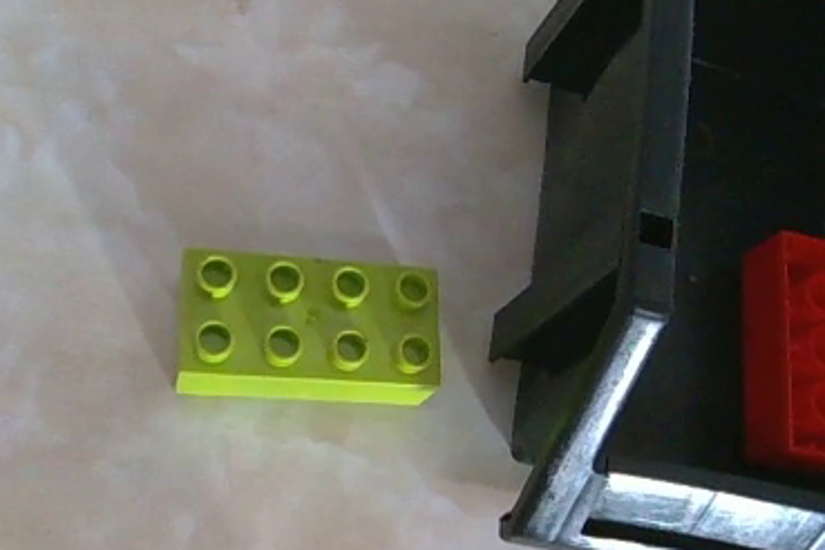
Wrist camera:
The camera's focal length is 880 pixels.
At full length, the lime brick at pixel (309, 323) measures close to 6 centimetres.
The estimated width of the lime brick at pixel (309, 323) is 3 centimetres.
Given the lime brick at pixel (309, 323) and the black bin at pixel (649, 110), the farther one from the lens is the lime brick.
